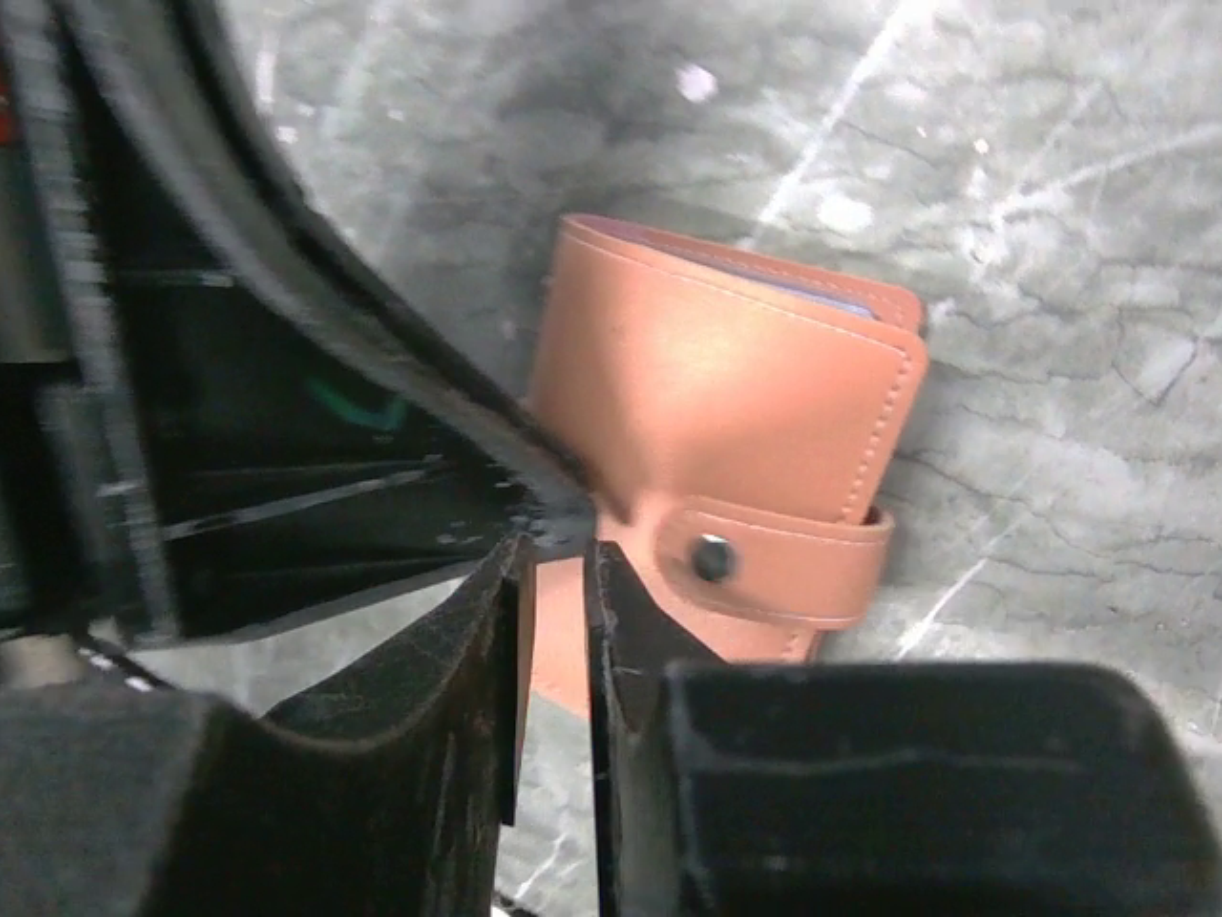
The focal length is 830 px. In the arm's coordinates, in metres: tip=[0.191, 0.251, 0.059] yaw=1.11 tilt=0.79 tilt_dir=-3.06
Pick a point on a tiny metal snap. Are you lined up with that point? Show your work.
Tiny metal snap: pixel (715, 553)
Going straight down, the gripper lands at: (663, 495)
Gap right in the picture ~ 0.019 m
Gap up in the picture ~ -0.005 m
Picture right, in the arm's axes = (cos(yaw), sin(yaw)) = (cos(1.11), sin(1.11)) = (0.445, 0.896)
Picture up, in the arm's axes = (-sin(yaw), cos(yaw)) = (-0.896, 0.445)
Move = gap right * picture right + gap up * picture up = 0.019 * (0.445, 0.896) + (-0.005) * (-0.896, 0.445) = (0.013, 0.015) m
Goal = tip + move = (0.191, 0.251) + (0.013, 0.015) = (0.204, 0.266) m
Distance to move = sqrt(0.013**2 + 0.015**2) = 0.01985 m
Lined up (within 0.02 m)? 0.01985 < 0.02, so yes
